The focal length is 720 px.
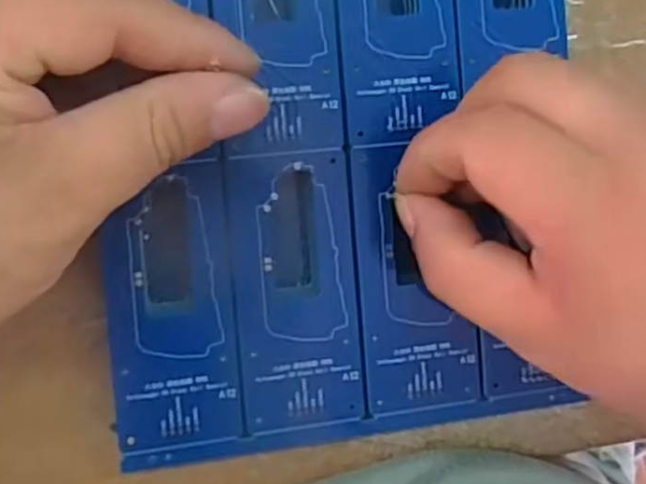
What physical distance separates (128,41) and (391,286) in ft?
0.413

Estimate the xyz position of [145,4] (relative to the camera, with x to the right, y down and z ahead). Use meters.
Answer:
(-0.042, -0.056, 0.161)

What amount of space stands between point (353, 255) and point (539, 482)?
4.47 inches

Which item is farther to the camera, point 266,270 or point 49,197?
point 266,270

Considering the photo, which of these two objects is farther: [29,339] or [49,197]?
[29,339]

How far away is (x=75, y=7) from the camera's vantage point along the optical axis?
0.486ft

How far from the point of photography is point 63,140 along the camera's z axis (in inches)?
6.17

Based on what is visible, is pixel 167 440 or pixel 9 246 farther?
pixel 167 440

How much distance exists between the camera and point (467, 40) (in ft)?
0.784

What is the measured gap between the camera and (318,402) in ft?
0.813

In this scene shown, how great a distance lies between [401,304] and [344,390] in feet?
0.113

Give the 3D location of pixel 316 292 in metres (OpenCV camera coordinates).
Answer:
(-0.003, 0.016, 0.242)

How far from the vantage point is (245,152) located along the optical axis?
0.229 meters

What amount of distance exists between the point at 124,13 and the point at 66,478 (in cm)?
16.9

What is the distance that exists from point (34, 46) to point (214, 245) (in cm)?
10.1

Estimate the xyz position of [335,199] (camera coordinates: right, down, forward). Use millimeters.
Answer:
(4, -15, 238)

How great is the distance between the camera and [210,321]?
0.772ft

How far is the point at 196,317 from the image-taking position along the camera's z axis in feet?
0.769

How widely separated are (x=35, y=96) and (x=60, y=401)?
13.0cm

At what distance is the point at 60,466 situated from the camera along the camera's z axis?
25.2 centimetres

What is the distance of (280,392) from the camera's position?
9.62 inches
